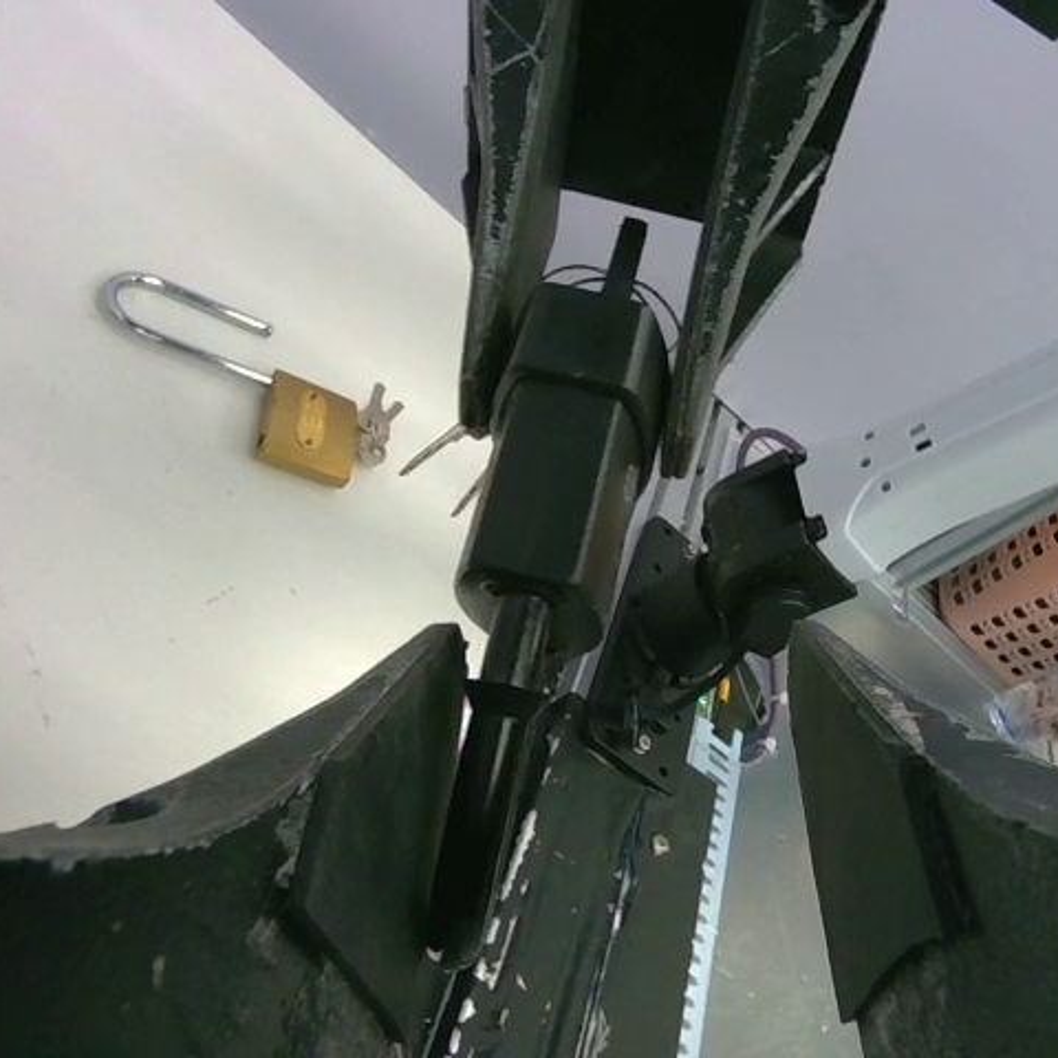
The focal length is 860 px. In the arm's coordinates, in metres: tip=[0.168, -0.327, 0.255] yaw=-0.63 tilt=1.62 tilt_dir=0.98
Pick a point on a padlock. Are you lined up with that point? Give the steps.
Padlock: pixel (311, 435)
Where the gripper would land if lowered straight down: (165, 972)
Error right in the image ≈ -0.022 m (measured parallel to the ground, though from here the point appears right of the landing spot)
Error up in the image ≈ 0.240 m
Image right, in the arm's axes = (cos(yaw), sin(yaw)) = (cos(-0.63), sin(-0.63)) = (0.808, -0.589)
Image up, in the arm's axes = (-sin(yaw), cos(yaw)) = (0.589, 0.808)
Move = error right × image right + error up × image up = -0.022 × (0.808, -0.589) + 0.240 × (0.589, 0.808) = (0.124, 0.207) m
Target = tip + move = (0.168, -0.327) + (0.124, 0.207) = (0.292, -0.120) m
Length of the move = √(0.124² + 0.207²) = 0.241 m
Lined up (within 0.02 m)? 0.241 ≥ 0.02, so no
